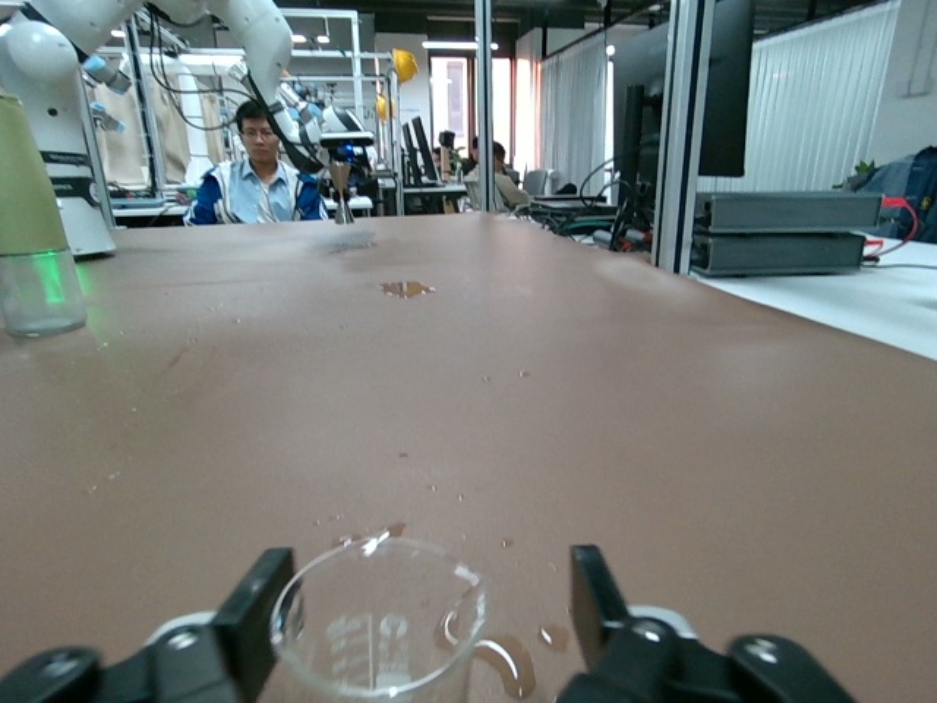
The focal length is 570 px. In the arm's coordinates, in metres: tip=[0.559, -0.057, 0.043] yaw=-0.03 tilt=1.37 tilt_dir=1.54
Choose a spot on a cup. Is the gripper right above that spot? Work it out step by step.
Cup: pixel (378, 621)
Going straight down, the gripper lands at: (439, 686)
Offset right in the image ≈ -0.024 m
Offset up in the image ≈ 0.030 m
Image right, in the arm's axes = (cos(yaw), sin(yaw)) = (cos(-0.03), sin(-0.03)) = (1.000, -0.030)
Image up, in the arm's axes = (-sin(yaw), cos(yaw)) = (0.030, 1.000)
Move = offset right × image right + offset up × image up = -0.024 × (1.000, -0.030) + 0.030 × (0.030, 1.000) = (-0.023, 0.031) m
Target = tip + move = (0.559, -0.057) + (-0.023, 0.031) = (0.536, -0.026) m
Distance to move = √((-0.023)² + 0.031²) = 0.039 m
Lined up (within 0.02 m)? 0.039 ≥ 0.02, so no
